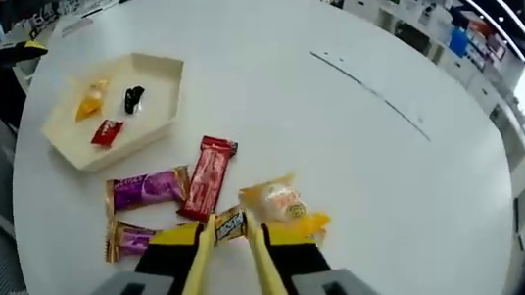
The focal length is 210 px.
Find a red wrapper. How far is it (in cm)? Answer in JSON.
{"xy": [216, 151], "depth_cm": 20.1}
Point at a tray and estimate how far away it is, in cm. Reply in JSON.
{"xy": [158, 74], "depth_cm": 29.2}
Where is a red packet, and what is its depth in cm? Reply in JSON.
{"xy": [111, 128], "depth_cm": 21.0}
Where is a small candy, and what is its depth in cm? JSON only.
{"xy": [169, 185], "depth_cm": 16.8}
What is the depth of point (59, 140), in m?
0.202
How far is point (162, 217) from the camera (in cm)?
16.1
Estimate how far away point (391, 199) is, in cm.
17.1
